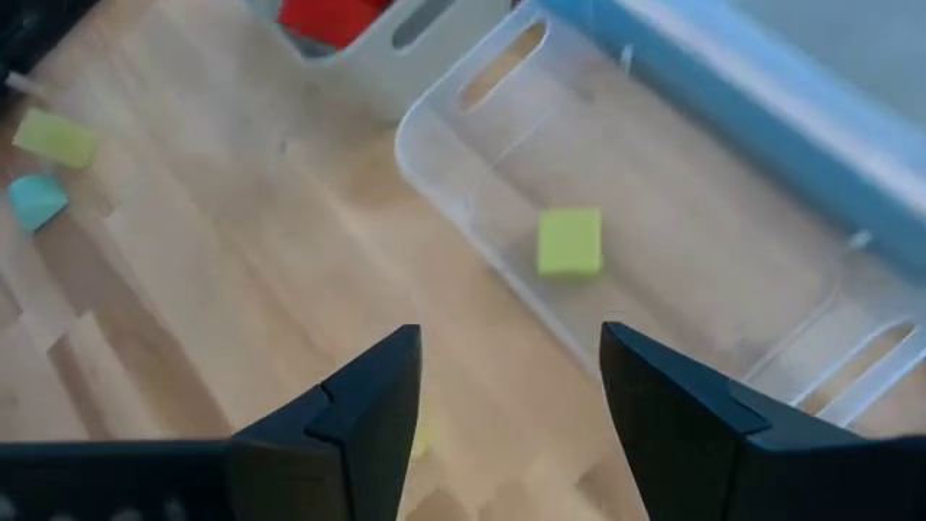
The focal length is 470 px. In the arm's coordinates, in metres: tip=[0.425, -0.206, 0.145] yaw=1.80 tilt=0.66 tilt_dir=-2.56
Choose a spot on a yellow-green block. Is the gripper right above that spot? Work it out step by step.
Yellow-green block: pixel (570, 258)
Spot straight below the gripper: (565, 363)
Error right in the picture ≈ 0.007 m
Error up in the picture ≈ 0.049 m
Picture right, in the arm's axes = (cos(yaw), sin(yaw)) = (cos(1.80), sin(1.80)) = (-0.227, 0.974)
Picture up, in the arm's axes = (-sin(yaw), cos(yaw)) = (-0.974, -0.227)
Move = error right · picture right + error up · picture up = 0.007 · (-0.227, 0.974) + 0.049 · (-0.974, -0.227) = (-0.049, -0.004) m
New position = tip + move = (0.425, -0.206) + (-0.049, -0.004) = (0.376, -0.210) m
Length of the move = √((-0.049)² + (-0.004)²) = 0.049 m
Lined up (within 0.02 m)? 0.049 ≥ 0.02, so no
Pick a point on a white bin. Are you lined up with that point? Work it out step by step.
White bin: pixel (420, 36)
Spot straight below the gripper: (565, 363)
Error right in the picture ≈ -0.063 m
Error up in the picture ≈ 0.167 m
Picture right, in the arm's axes = (cos(yaw), sin(yaw)) = (cos(1.80), sin(1.80)) = (-0.227, 0.974)
Picture up, in the arm's axes = (-sin(yaw), cos(yaw)) = (-0.974, -0.227)
Move = error right · picture right + error up · picture up = -0.063 · (-0.227, 0.974) + 0.167 · (-0.974, -0.227) = (-0.148, -0.099) m
New position = tip + move = (0.425, -0.206) + (-0.148, -0.099) = (0.277, -0.305) m
Length of the move = √((-0.148)² + (-0.099)²) = 0.178 m
Lined up (within 0.02 m)? 0.178 ≥ 0.02, so no
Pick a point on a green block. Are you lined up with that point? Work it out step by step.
Green block: pixel (36, 194)
Spot straight below the gripper: (565, 363)
Error right in the picture ≈ -0.389 m
Error up in the picture ≈ 0.128 m
Picture right, in the arm's axes = (cos(yaw), sin(yaw)) = (cos(1.80), sin(1.80)) = (-0.227, 0.974)
Picture up, in the arm's axes = (-sin(yaw), cos(yaw)) = (-0.974, -0.227)
Move = error right · picture right + error up · picture up = -0.389 · (-0.227, 0.974) + 0.128 · (-0.974, -0.227) = (-0.036, -0.408) m
New position = tip + move = (0.425, -0.206) + (-0.036, -0.408) = (0.389, -0.614) m
Length of the move = √((-0.036)² + (-0.408)²) = 0.410 m
Lined up (within 0.02 m)? 0.410 ≥ 0.02, so no
